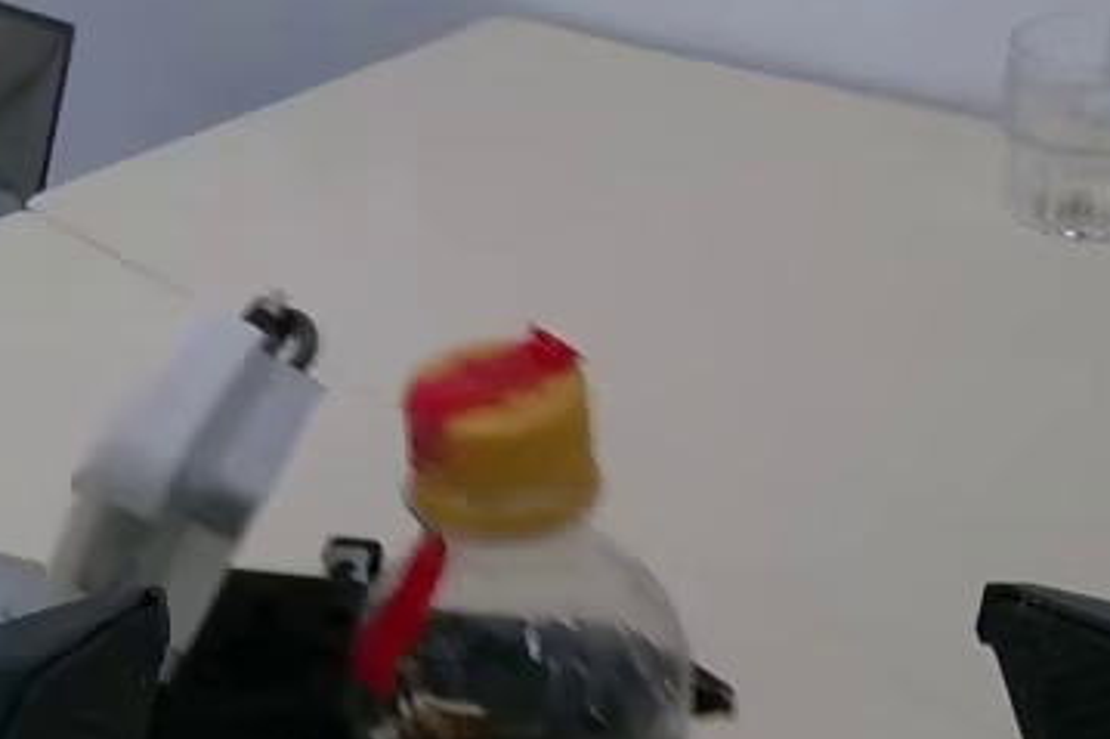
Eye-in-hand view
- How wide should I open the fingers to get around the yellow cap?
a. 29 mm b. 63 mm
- a. 29 mm
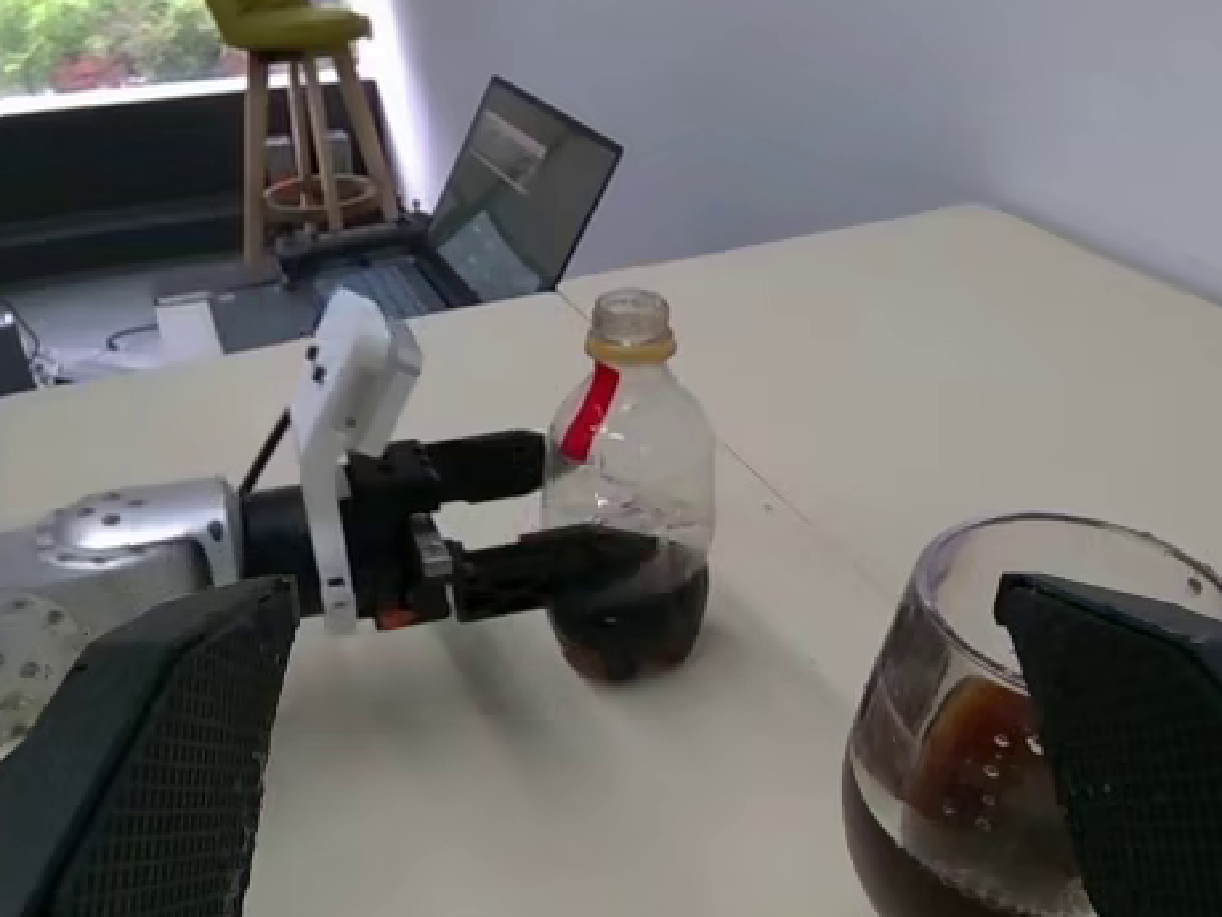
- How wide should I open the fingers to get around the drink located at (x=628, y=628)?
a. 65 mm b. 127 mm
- a. 65 mm
